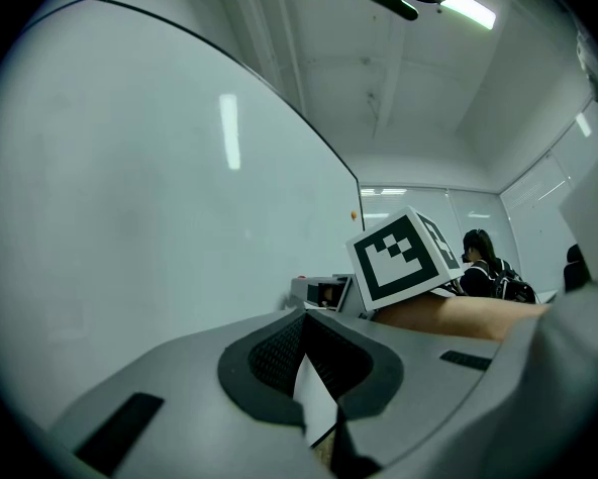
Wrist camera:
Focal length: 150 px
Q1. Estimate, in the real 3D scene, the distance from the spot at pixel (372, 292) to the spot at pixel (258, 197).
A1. A straight line from the spot at pixel (372, 292) to the spot at pixel (258, 197) would be 20.1 cm long.

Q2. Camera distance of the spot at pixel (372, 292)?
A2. The distance between the lens and the spot at pixel (372, 292) is 10.3 cm.

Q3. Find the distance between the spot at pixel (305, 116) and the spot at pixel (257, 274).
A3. In the real scene, the spot at pixel (305, 116) and the spot at pixel (257, 274) are separated by 246.0 cm, point to point.

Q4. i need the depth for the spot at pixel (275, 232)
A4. From the lens, the spot at pixel (275, 232) is about 24.3 cm away.

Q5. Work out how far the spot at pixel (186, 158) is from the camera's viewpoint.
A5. The picture puts the spot at pixel (186, 158) at a depth of 15.1 cm.

